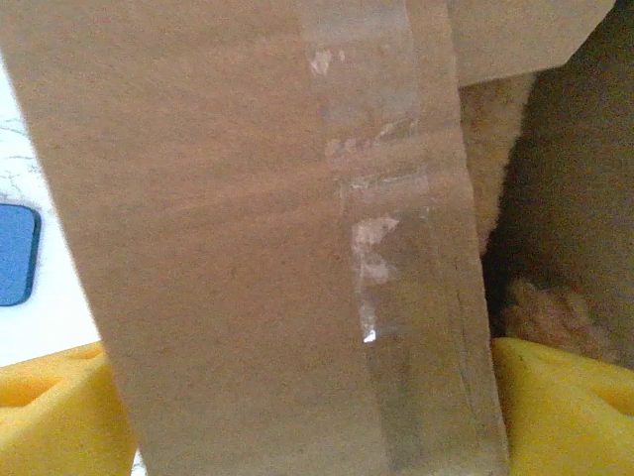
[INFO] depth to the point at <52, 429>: 0.062 m.
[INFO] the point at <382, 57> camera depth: 0.062 m.
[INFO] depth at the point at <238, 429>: 0.071 m.
